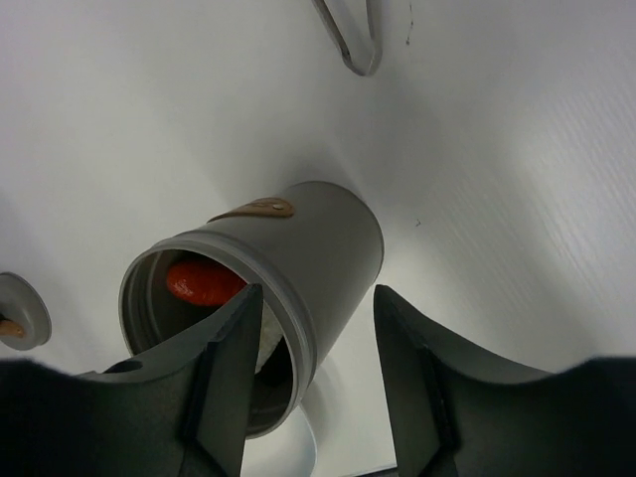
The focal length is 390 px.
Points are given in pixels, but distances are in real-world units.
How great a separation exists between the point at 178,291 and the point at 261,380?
0.228ft

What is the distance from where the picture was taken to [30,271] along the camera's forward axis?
0.483 m

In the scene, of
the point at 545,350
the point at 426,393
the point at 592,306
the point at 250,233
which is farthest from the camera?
the point at 545,350

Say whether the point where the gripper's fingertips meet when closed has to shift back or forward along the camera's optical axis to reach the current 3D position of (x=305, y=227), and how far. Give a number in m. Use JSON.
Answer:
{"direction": "forward", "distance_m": 0.068}

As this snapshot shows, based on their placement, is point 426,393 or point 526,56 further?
point 526,56

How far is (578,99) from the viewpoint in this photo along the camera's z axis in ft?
0.732

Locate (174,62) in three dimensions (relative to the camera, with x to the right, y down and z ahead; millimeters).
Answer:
(-120, -147, 313)

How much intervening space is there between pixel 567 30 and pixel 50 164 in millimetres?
467

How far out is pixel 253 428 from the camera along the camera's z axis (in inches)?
7.68

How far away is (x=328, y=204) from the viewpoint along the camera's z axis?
258mm

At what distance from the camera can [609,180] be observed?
0.755 ft

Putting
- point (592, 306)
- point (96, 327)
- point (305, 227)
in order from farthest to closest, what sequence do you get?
point (96, 327) → point (592, 306) → point (305, 227)

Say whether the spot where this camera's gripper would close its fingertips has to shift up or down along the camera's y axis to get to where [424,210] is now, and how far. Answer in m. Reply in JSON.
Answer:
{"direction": "up", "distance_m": 0.043}

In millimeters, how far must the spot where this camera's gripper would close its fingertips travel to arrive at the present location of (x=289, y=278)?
32

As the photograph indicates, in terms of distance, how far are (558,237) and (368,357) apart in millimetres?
176

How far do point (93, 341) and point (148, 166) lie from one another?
0.262 metres

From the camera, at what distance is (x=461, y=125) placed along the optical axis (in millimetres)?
250

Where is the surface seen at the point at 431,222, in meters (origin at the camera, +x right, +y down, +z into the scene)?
(0.078, -0.015, 0.278)

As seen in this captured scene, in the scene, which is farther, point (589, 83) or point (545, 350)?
point (545, 350)

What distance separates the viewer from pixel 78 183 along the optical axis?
39.9cm

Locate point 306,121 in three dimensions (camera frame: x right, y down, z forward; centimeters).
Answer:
(-1.1, -9.0, 28.8)

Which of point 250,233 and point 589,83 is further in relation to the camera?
point 589,83

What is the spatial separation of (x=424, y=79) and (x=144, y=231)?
294 millimetres

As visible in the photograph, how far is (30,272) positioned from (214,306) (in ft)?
1.232

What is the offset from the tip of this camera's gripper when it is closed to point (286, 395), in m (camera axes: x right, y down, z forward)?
(-0.016, 0.059, 0.052)

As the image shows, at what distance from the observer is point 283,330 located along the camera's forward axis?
0.164 m

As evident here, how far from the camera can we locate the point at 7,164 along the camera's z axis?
43.1 cm
